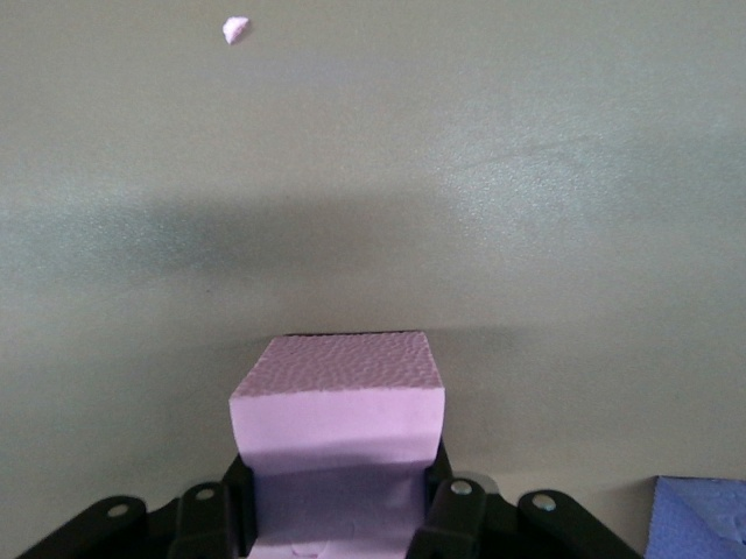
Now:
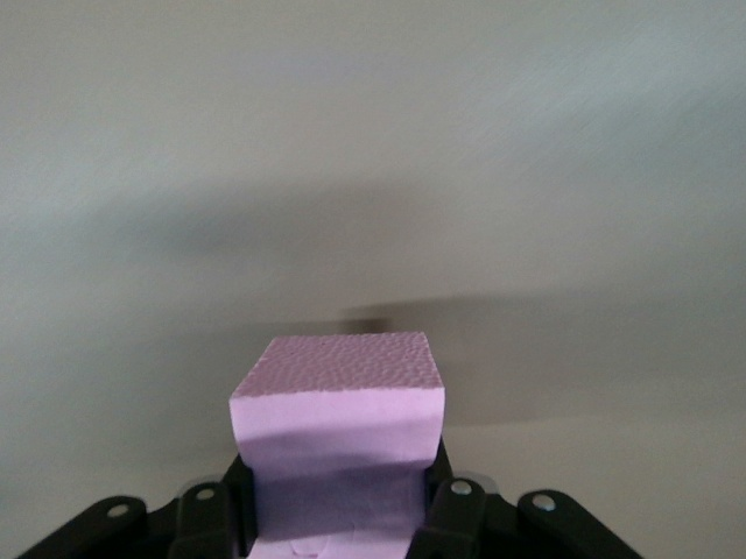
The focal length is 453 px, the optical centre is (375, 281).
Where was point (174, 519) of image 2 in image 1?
on the gripper
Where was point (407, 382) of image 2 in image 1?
moved
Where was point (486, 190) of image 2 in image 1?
[58, 458]
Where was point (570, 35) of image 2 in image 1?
[121, 327]
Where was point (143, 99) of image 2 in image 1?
out of view
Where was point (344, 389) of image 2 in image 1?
moved
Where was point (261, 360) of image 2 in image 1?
moved
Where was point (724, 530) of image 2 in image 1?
out of view
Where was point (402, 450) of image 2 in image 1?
moved
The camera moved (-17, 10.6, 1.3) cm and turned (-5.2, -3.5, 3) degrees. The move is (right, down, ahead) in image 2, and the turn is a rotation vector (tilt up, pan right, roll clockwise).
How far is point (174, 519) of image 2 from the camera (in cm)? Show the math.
In image 1: it moves with the camera, so can't triangulate
Estimated depth ≈ 11.0 cm
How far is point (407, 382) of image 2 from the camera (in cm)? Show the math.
In image 1: it moved, so can't triangulate
Estimated depth ≈ 12.5 cm
